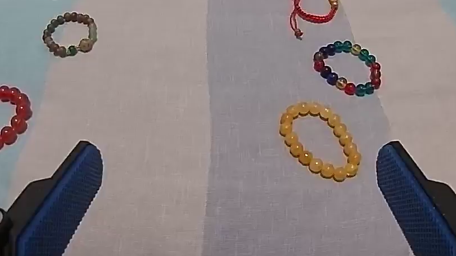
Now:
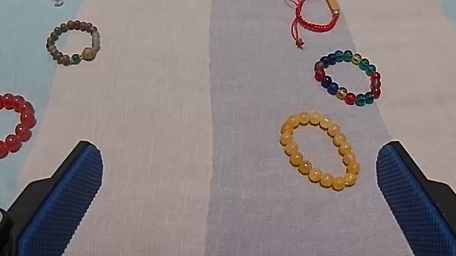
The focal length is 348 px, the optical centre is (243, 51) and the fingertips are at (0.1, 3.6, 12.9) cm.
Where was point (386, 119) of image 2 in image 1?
[386, 110]
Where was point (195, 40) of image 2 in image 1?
[192, 32]
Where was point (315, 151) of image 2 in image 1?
[316, 141]
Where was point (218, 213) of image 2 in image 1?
[216, 207]
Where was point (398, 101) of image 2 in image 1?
[397, 94]
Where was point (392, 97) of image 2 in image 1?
[391, 89]
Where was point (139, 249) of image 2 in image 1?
[135, 244]
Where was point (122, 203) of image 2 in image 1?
[117, 197]
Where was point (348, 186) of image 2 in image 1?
[349, 176]
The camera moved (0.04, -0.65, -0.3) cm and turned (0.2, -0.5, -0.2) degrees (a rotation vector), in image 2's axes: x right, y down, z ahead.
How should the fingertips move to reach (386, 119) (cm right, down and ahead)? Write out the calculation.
In image 1: (386, 110)
Lens distortion: too large to triangulate
Depth by eye: about 29.0 cm
Right of the camera: about 12.8 cm
Down from the camera: about 6.2 cm
Offset = (right, down, depth) - fingertips = (12.8, 6.2, 29.0) - (0.1, 3.6, 12.9) = (12.7, 2.6, 16.1) cm
If I closed now, would that point be between the fingertips? no
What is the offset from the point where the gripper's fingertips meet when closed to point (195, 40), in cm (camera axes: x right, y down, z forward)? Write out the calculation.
In image 1: (192, 32)
Lens distortion: small
With the camera's turn undone = (192, 32) rotated by (-0.2, 0.5, 0.2) degrees = (195, 33)
Disparity in y = 33 - 40 = -7 px, too small to triangulate
Depth by eye: about 34.4 cm
Right of the camera = (x - centre x) * depth / focal length = (195 - 243) * 34.4 / 348 = -4.7 cm
Down from the camera = (y - centre y) * depth / focal length = (40 - 51) * 34.4 / 348 = -1.1 cm
Offset = (right, down, depth) - fingertips = (-4.7, -1.1, 34.4) - (0.1, 3.6, 12.9) = (-4.8, -4.7, 21.5) cm
If I closed now, would that point be between the fingertips? no
